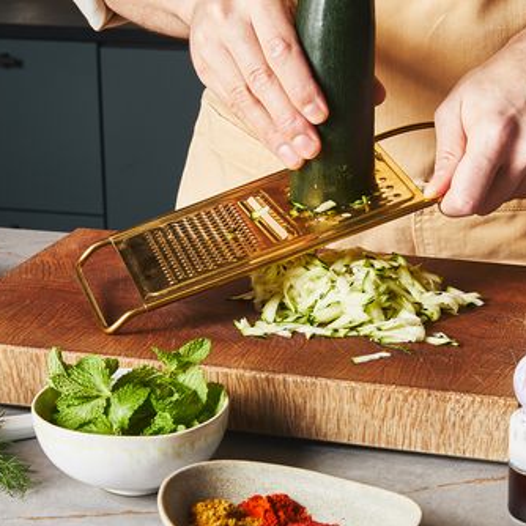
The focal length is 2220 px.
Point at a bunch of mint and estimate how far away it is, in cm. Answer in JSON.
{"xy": [136, 392], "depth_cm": 130.4}
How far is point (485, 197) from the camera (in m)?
1.493
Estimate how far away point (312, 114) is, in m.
1.469
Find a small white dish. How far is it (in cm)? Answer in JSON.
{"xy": [123, 451], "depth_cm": 128.7}
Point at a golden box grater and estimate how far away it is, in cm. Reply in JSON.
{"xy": [243, 233], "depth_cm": 150.4}
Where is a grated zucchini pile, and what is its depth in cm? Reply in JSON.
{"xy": [351, 296], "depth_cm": 147.1}
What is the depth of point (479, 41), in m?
1.715
